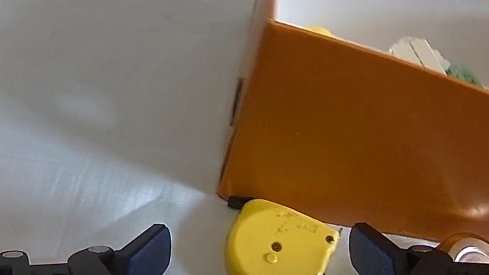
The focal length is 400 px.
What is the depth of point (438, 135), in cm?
16.6
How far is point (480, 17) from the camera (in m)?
0.328
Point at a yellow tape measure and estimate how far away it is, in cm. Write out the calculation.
Location: (279, 252)
Endpoints: (228, 236), (324, 273)
Size in pixels = sqrt((324 - 228)**2 + (273 - 236)**2) = 103 px
Actual size ~ 5.0 cm
Distance from the camera = focal length * actual size / size in pixels = 400 * 5.0 / 103 = 19.4 cm
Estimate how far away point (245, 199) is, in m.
0.212
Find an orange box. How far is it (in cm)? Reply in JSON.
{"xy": [344, 133], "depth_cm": 17.1}
